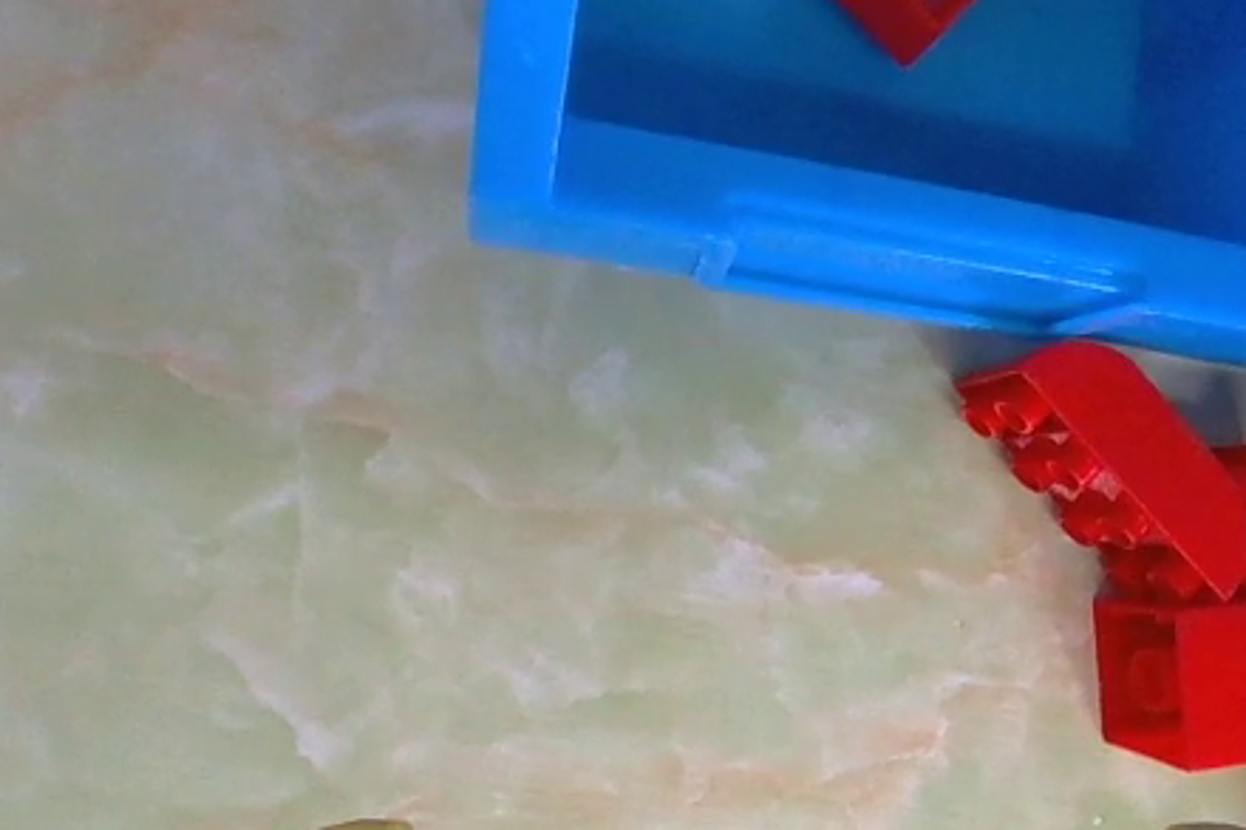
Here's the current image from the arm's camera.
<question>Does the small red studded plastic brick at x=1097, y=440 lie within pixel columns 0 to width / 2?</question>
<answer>No.</answer>
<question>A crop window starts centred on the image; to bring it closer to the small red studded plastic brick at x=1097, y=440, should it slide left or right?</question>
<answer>Right.</answer>
